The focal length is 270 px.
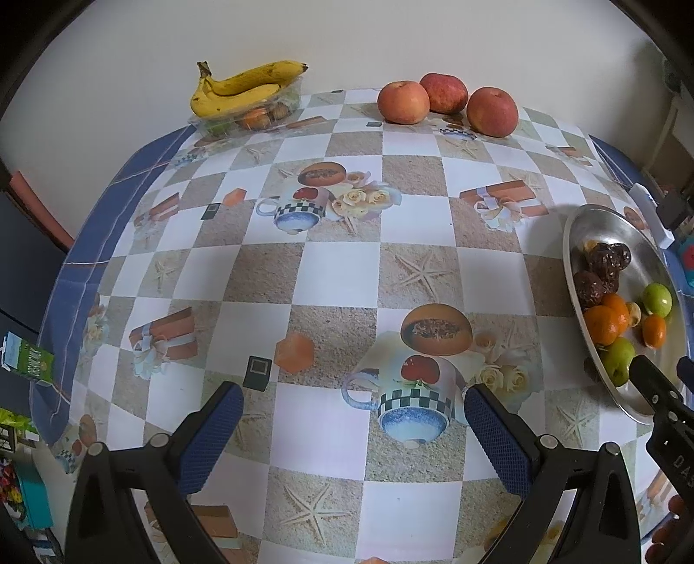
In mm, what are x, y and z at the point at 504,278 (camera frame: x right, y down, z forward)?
(127, -22, 196)

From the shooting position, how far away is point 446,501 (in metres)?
0.133

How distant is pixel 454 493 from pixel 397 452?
5.1 centimetres

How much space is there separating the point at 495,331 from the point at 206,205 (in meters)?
0.327

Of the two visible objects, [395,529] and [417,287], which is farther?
[417,287]

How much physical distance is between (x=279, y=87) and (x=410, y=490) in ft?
1.661

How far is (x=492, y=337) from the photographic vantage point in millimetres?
177

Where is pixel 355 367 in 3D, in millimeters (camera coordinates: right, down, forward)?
(3, 43, 179)

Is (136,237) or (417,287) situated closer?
(417,287)

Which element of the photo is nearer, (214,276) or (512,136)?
(214,276)

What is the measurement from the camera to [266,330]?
0.647 ft

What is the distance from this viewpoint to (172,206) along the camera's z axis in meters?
0.283

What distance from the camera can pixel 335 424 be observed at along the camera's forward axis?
0.537 feet

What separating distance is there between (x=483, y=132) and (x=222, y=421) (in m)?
0.414

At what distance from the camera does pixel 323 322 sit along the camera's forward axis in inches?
7.71

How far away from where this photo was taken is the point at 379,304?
0.197 meters

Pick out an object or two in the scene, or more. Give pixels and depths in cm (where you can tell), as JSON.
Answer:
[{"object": "green carton", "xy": [26, 362]}, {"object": "plate", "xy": [577, 242], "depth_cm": 19.1}, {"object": "checked patterned cloth", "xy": [338, 273], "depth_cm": 21.3}, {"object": "clear tray", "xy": [243, 119]}]

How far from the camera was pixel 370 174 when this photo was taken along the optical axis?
25.7 cm
